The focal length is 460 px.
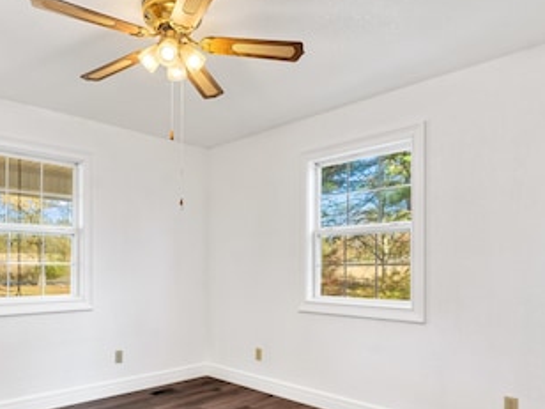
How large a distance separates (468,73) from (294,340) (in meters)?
2.34

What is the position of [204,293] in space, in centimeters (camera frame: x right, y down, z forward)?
(-73, 93, 465)

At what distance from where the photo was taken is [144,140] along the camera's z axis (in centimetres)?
433

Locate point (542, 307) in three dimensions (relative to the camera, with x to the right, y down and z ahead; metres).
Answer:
(1.50, 0.60, 2.68)

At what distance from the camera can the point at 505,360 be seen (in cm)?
277

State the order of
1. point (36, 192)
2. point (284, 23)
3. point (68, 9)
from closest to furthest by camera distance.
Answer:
point (68, 9)
point (284, 23)
point (36, 192)

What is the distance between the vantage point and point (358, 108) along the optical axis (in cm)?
371

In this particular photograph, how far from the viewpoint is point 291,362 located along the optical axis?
3.88 m

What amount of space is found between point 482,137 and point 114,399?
11.1ft

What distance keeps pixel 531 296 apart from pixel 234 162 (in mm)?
2808

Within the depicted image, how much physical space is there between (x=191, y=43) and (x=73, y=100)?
1698 millimetres

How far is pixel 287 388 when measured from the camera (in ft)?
12.6

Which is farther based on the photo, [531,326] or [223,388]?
[223,388]

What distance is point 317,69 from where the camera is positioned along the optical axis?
3107 millimetres

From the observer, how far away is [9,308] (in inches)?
128

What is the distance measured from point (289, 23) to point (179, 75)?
64cm

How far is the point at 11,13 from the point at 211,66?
1135 millimetres

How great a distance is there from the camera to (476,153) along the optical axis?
305cm

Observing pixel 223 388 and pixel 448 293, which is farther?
pixel 223 388

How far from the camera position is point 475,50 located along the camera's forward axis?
115 inches

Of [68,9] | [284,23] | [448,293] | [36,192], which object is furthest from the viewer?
[36,192]

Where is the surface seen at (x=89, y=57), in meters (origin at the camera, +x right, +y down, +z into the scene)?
(-1.12, -0.87, 2.82)

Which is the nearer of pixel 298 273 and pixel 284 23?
pixel 284 23
